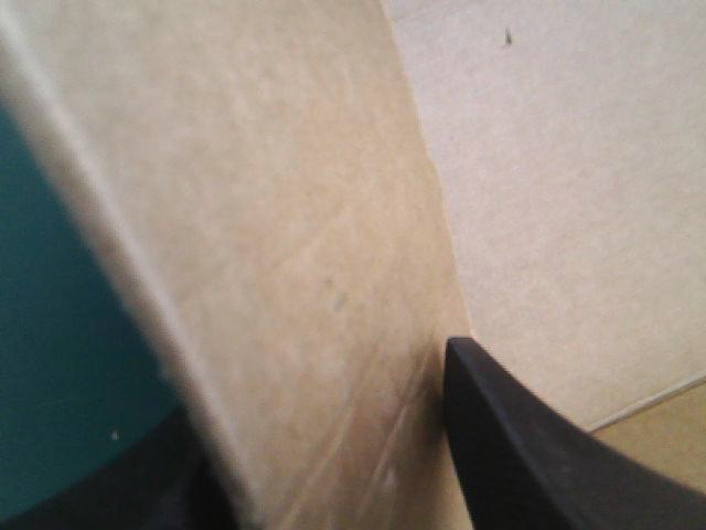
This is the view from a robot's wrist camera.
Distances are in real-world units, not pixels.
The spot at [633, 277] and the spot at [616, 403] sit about 49 millimetres from each other.
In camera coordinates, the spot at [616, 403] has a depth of 205 millimetres.
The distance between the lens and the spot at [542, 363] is 195 millimetres.
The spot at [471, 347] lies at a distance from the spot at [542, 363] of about 98 millimetres.
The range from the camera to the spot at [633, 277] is 194 millimetres.
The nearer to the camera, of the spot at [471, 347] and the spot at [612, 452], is the spot at [612, 452].
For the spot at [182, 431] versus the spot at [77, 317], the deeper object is the spot at [77, 317].
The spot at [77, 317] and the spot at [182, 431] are 97 millimetres apart.
